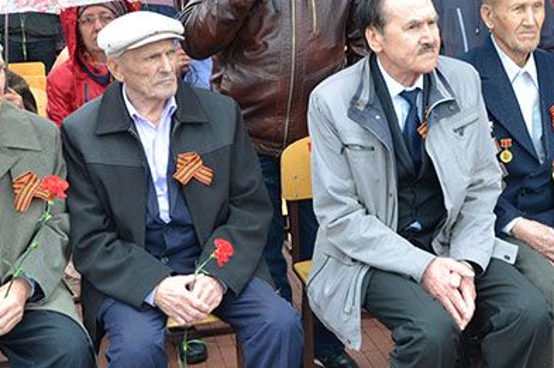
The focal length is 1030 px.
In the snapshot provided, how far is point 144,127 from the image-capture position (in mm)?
3896

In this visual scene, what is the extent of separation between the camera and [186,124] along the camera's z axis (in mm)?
3879

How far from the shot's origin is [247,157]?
399 centimetres

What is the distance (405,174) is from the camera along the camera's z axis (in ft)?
12.9

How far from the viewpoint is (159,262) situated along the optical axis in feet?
12.4

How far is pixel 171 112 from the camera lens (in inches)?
154

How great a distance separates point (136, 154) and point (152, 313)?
1.94ft

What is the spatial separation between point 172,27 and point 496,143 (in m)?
1.41

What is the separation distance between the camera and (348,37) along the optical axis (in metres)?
4.45

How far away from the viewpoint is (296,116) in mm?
4390

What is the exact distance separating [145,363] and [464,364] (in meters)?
1.39

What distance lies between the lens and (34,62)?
6.41 m

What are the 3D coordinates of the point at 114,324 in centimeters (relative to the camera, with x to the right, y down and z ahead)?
(-57, 50, 365)

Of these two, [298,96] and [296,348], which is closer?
[296,348]

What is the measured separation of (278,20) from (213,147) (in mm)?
717

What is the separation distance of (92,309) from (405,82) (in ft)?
4.78

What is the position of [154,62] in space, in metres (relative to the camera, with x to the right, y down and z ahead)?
(-0.45, -0.45, 3.76)

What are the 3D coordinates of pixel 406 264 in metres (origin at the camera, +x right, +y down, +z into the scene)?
(0.47, 0.29, 3.73)

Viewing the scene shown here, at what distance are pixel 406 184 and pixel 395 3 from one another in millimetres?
695
